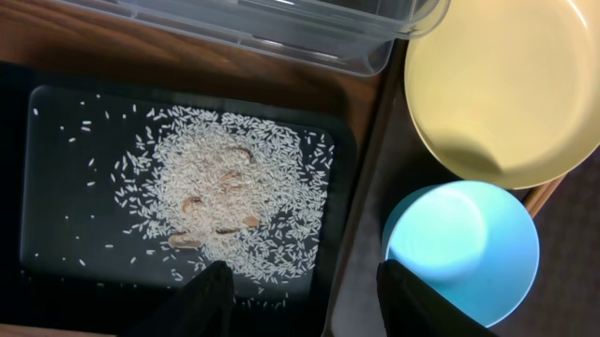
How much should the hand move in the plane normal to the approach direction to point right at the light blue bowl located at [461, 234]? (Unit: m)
Right: 0.143 m; down: 0.099 m

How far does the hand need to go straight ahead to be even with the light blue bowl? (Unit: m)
0.147 m

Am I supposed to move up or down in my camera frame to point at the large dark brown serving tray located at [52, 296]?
Down

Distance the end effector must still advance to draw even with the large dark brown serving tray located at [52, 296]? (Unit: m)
0.110 m

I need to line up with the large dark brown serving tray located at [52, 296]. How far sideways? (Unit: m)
Left: 0.211 m

